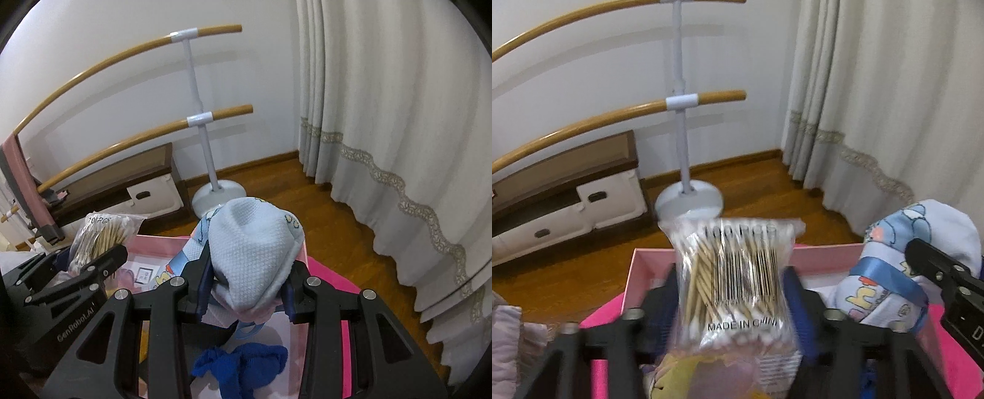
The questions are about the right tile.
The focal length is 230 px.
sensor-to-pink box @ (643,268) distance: 10.5in
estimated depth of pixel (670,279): 3.7in
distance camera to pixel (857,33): 28.5in
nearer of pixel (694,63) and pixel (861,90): Pixel (861,90)
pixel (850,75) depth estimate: 34.4in
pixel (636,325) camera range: 2.5in
